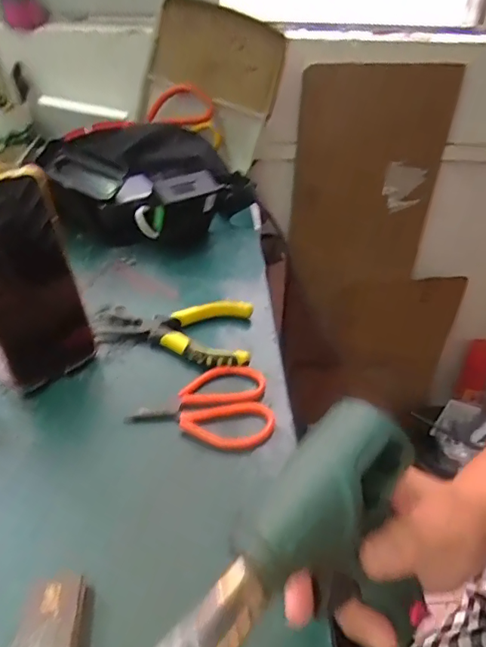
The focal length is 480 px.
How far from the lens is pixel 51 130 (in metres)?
0.711

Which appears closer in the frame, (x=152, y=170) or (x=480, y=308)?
(x=152, y=170)

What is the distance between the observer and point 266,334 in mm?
473

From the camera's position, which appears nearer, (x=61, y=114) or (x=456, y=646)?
(x=456, y=646)

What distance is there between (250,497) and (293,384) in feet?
2.212

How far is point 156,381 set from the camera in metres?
0.431

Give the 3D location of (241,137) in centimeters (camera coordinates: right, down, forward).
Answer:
(-0.2, -27.4, 70.1)

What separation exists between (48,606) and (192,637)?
0.475 feet

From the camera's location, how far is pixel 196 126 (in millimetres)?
673

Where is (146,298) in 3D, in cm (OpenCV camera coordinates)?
(-10.9, -2.8, 53.5)

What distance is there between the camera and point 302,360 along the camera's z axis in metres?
1.016

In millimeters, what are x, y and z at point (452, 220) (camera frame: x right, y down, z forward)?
(384, -189, 875)

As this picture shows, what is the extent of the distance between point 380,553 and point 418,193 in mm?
740

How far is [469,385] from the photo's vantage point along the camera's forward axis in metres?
1.024

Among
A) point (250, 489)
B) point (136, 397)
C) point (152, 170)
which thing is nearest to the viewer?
point (250, 489)

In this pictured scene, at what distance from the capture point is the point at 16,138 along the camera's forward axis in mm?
679

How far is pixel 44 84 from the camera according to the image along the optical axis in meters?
0.685

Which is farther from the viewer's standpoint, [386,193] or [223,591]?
[386,193]

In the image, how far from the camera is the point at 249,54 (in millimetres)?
658

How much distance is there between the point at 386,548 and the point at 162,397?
0.827ft

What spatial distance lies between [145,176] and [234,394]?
333mm

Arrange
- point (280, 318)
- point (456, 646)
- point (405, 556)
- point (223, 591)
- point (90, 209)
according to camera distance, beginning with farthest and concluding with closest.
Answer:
point (280, 318)
point (90, 209)
point (456, 646)
point (405, 556)
point (223, 591)

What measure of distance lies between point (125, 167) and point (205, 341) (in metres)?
0.232
